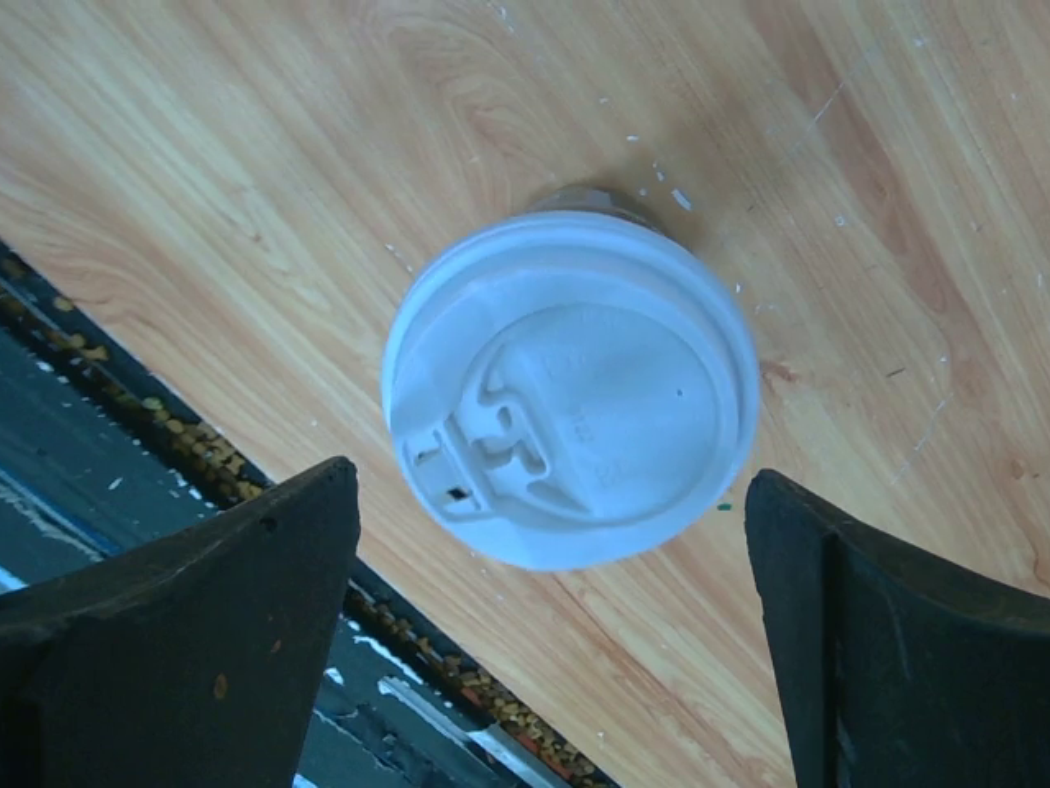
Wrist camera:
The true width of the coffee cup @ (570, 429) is 86 millimeters.
